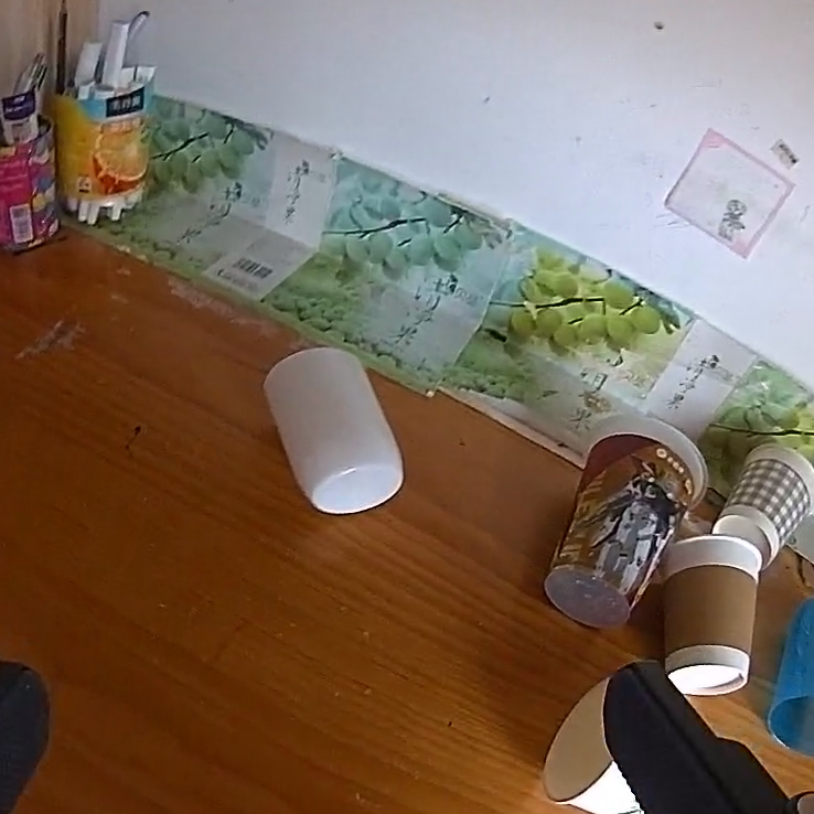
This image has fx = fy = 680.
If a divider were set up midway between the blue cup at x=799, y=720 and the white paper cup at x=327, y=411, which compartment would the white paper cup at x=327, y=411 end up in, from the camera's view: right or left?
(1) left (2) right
1
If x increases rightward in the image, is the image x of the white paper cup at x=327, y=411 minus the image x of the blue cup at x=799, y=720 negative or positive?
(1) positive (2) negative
2
